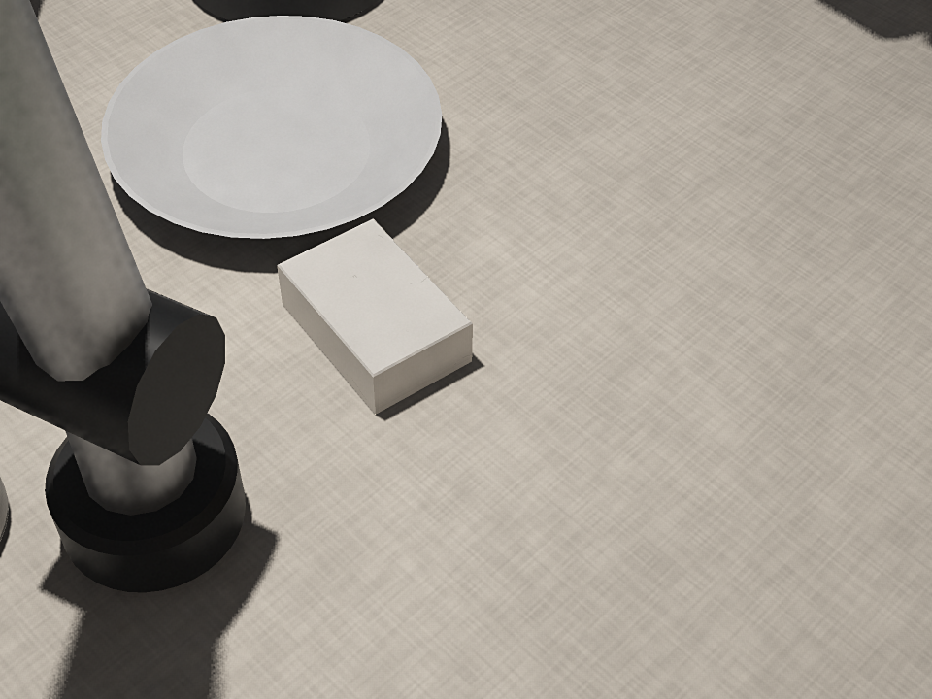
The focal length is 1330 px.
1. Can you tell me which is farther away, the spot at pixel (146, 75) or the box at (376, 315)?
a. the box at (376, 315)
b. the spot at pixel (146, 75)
b
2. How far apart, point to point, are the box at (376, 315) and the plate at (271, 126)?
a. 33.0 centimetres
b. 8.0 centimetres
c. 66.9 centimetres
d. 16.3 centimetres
d
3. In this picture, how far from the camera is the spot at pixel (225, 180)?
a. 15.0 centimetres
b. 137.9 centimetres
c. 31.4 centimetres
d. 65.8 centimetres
d
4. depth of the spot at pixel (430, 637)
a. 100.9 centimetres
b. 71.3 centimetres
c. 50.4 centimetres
c
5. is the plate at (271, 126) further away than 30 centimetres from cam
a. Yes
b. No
a
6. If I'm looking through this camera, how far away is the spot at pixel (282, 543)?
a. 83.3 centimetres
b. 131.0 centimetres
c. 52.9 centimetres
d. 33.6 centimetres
c
